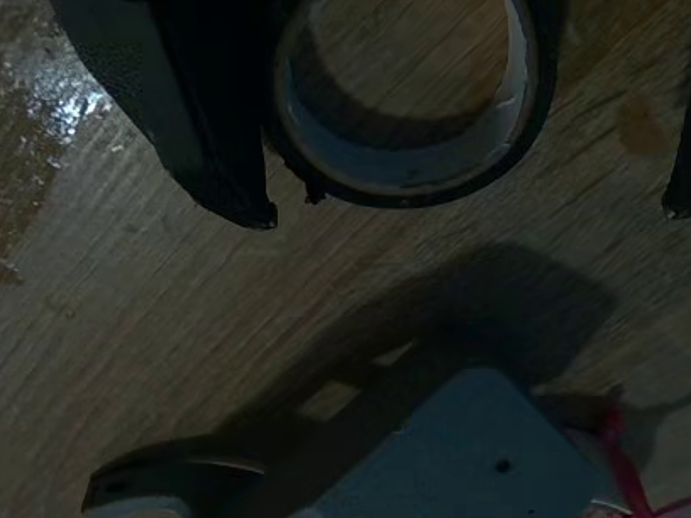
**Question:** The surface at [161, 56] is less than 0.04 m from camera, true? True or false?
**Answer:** false

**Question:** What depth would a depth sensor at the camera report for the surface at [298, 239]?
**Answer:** roughly 0.140 m

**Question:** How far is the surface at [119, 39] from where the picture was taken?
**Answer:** roughly 0.071 m

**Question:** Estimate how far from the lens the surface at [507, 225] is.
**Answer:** roughly 0.141 m

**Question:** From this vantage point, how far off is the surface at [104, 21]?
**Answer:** roughly 0.069 m

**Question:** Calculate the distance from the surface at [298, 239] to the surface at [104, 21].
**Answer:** roughly 0.075 m

